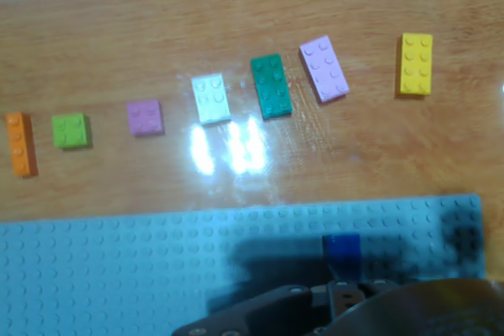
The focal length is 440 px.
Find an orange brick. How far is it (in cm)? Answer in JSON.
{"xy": [18, 144], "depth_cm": 22.1}
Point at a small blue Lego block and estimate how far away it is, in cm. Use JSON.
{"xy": [342, 248], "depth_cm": 22.1}
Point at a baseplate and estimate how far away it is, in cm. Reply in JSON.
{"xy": [100, 270], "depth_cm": 22.5}
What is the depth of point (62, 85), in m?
0.231
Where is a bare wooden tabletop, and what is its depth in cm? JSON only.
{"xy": [244, 183], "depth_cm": 23.4}
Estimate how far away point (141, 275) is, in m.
0.226
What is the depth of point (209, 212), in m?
0.230
